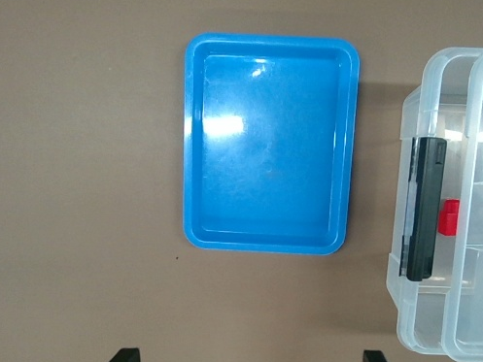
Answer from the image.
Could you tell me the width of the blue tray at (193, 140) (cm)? Looks like 26.4 centimeters.
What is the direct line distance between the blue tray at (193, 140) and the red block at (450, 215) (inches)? It comes to 16.6 inches.
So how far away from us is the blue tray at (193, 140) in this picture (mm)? Roughly 592 millimeters.
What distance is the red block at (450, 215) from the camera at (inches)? The red block at (450, 215) sits about 23.3 inches away.
